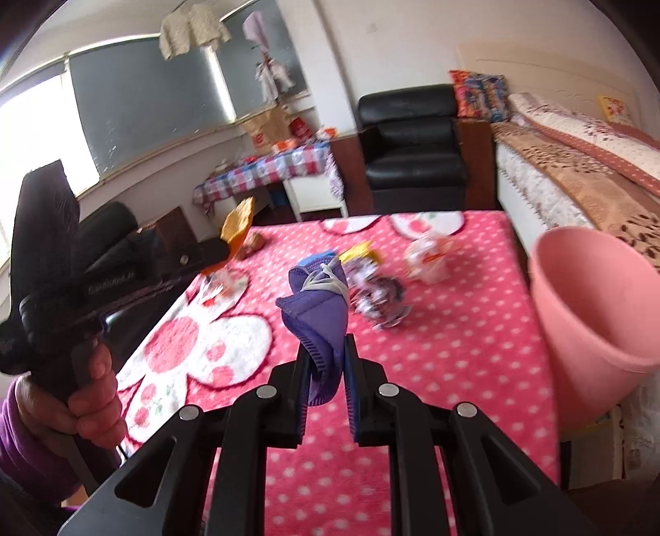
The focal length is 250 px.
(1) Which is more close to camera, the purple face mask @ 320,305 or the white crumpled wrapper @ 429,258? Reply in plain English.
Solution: Comparing the purple face mask @ 320,305 and the white crumpled wrapper @ 429,258, the smaller distance from the camera belongs to the purple face mask.
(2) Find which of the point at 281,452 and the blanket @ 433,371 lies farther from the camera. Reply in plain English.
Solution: Of the pair the point at 281,452 and the blanket @ 433,371, the one farther out is the blanket @ 433,371.
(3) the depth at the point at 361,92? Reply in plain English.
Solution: The camera sees the point at 361,92 at a depth of 62.0 inches.
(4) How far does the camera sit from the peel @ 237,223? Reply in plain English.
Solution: Measured from the camera, the peel @ 237,223 is 7.3 inches away.
